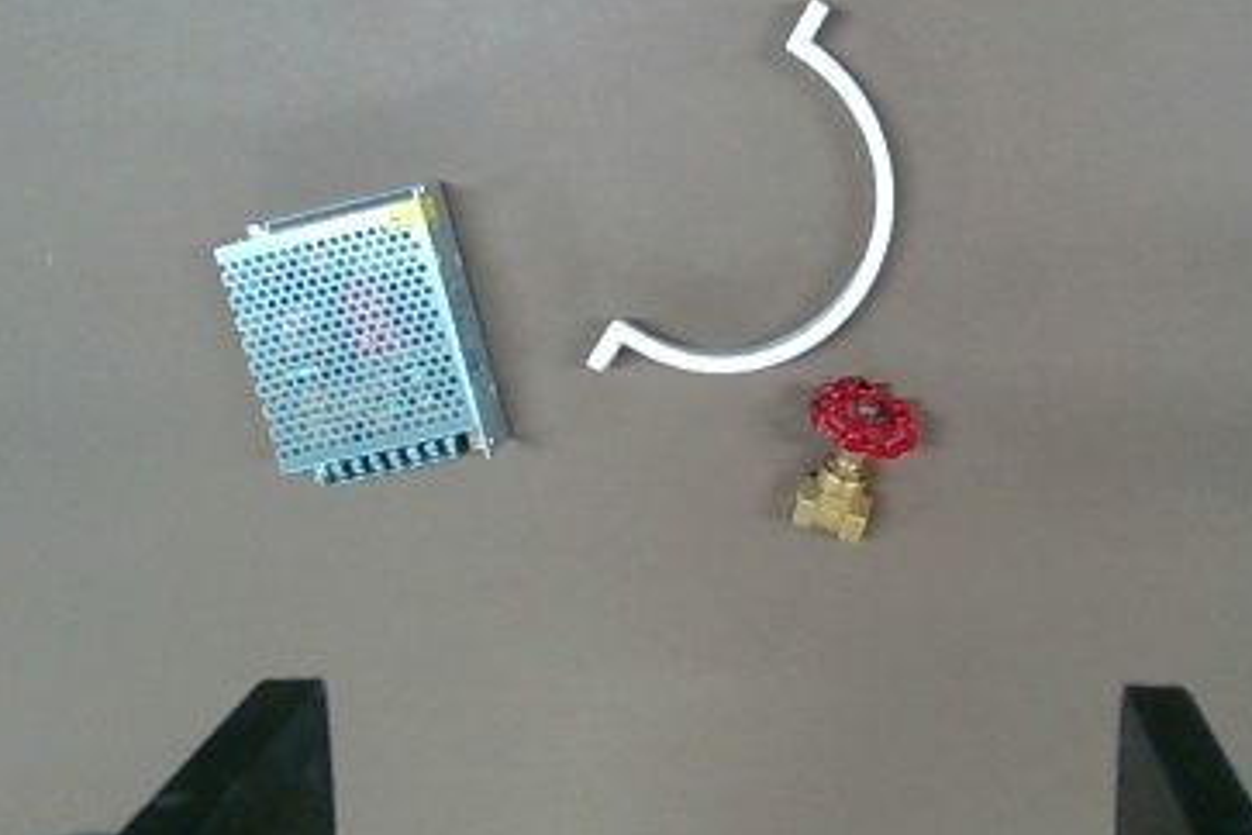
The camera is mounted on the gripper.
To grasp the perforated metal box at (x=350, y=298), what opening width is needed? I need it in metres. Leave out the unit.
0.106
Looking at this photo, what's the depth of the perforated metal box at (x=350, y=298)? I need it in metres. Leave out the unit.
0.608
